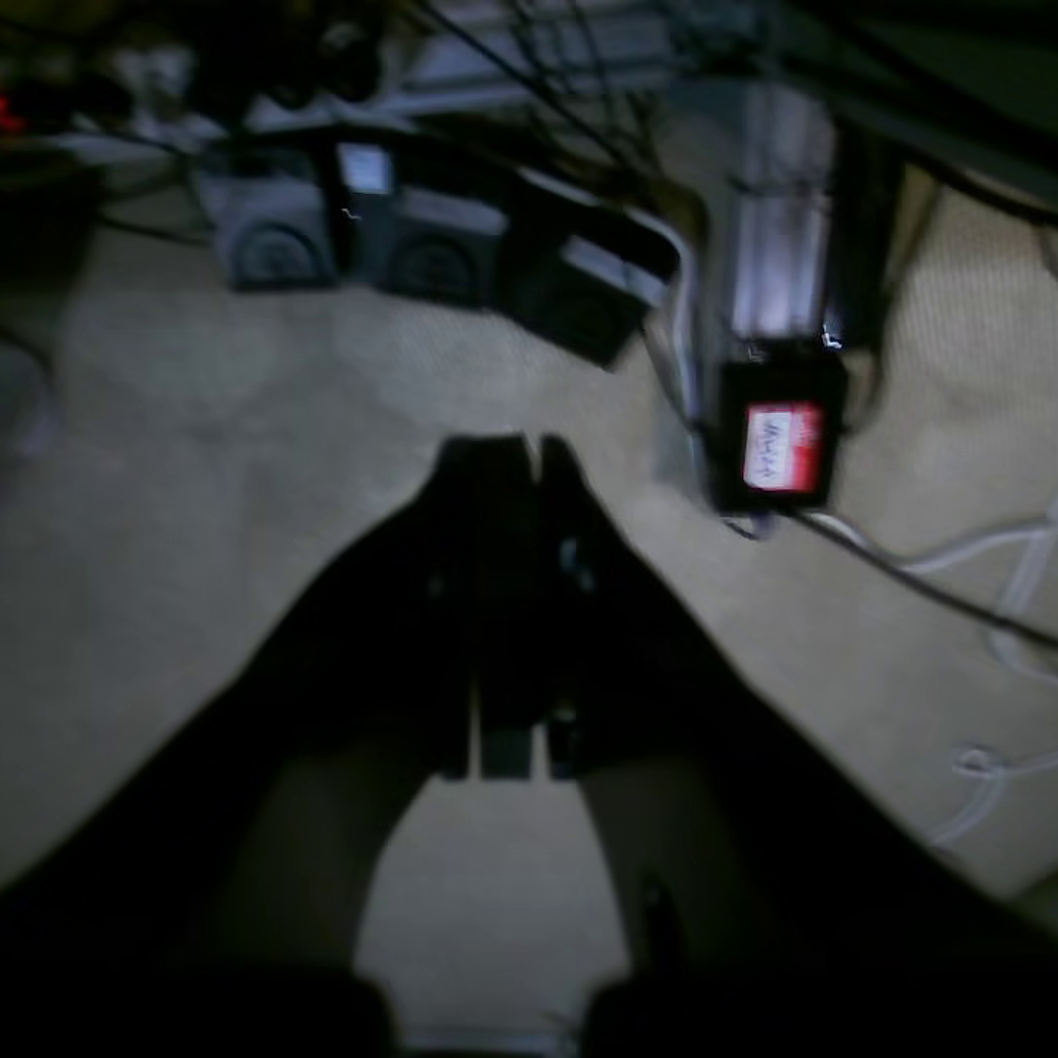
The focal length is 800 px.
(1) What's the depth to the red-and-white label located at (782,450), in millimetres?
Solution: Roughly 656 mm.
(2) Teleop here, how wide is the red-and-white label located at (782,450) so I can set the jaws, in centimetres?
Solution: Roughly 6.2 cm.
